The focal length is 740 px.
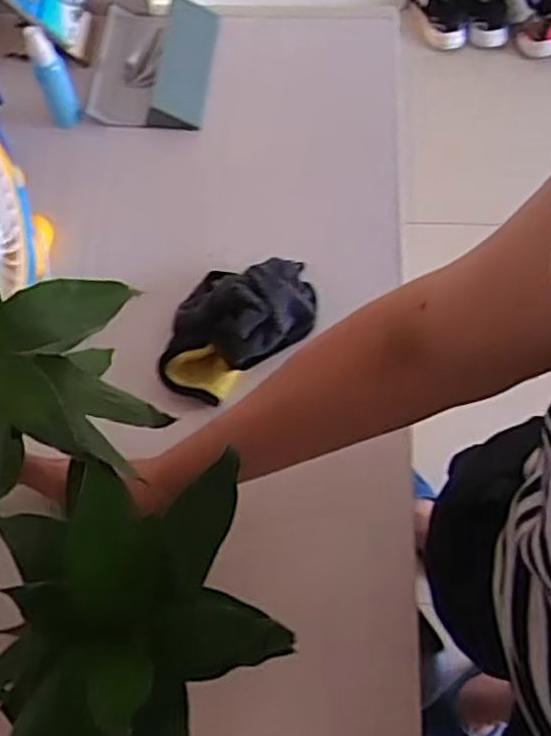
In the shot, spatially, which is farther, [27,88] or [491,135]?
[491,135]

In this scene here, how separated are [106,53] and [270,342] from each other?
41.9 cm

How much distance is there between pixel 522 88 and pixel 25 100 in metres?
1.352

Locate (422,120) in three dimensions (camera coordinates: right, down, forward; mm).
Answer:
(349, -589, 1760)

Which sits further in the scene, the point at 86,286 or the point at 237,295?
the point at 237,295

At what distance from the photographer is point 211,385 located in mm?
676

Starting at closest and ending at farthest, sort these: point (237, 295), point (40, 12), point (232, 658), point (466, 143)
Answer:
point (232, 658), point (237, 295), point (40, 12), point (466, 143)

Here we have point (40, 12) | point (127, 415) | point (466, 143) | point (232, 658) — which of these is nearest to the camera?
point (232, 658)

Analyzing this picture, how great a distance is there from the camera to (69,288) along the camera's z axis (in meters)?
0.406

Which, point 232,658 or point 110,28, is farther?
point 110,28

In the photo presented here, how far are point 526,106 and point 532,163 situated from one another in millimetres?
138

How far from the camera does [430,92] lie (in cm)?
175.0

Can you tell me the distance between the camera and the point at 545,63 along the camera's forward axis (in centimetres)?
179.2

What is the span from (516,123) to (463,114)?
0.135 meters

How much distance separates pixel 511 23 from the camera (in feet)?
5.972

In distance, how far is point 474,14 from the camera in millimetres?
1845

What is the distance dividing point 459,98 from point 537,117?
7.88 inches

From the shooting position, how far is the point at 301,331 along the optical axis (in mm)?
703

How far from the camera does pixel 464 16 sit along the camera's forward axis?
1.850 metres

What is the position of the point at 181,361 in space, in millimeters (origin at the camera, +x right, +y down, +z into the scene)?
(-85, -6, 674)

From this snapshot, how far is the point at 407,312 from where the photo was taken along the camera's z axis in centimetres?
45.5

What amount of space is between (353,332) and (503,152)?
149.5 centimetres

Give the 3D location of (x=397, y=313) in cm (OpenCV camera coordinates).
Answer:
(7.4, -3.4, 45.9)
